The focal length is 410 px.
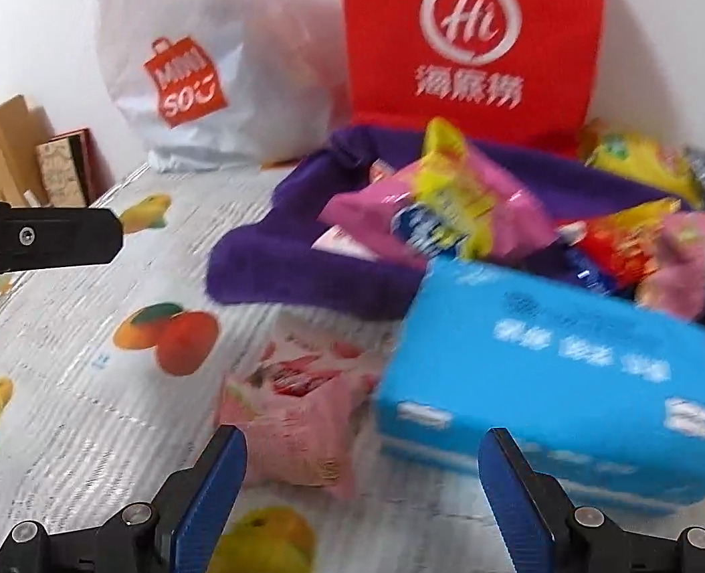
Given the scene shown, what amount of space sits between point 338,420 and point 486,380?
0.199ft

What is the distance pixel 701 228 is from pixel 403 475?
0.216m

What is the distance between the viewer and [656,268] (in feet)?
0.689

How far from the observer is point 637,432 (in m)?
0.119

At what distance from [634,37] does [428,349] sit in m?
0.447

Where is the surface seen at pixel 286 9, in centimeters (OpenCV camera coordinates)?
(-6.8, -28.7, 35.1)

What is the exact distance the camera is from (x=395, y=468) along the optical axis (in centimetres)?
17.6

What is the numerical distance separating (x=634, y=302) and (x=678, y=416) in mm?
125

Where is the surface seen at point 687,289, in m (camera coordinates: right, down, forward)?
(0.190, -0.004, 0.178)

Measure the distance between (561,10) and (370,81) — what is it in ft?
0.622

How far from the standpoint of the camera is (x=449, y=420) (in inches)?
5.39

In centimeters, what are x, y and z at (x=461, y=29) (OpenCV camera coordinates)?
(9.1, -22.3, 29.6)

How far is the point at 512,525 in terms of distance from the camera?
0.080 metres

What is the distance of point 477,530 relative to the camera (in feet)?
0.491

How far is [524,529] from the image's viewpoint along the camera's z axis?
0.073 metres

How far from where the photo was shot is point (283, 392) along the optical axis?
7.37 inches

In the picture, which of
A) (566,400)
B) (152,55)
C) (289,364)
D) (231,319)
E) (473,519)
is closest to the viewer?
(566,400)

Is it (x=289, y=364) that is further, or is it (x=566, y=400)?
(x=289, y=364)

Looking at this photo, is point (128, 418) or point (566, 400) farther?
point (128, 418)

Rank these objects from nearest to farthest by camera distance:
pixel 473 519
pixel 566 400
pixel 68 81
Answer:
pixel 566 400 → pixel 473 519 → pixel 68 81

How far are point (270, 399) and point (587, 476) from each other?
13.9 cm

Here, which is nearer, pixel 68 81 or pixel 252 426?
pixel 252 426

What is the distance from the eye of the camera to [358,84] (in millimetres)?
366
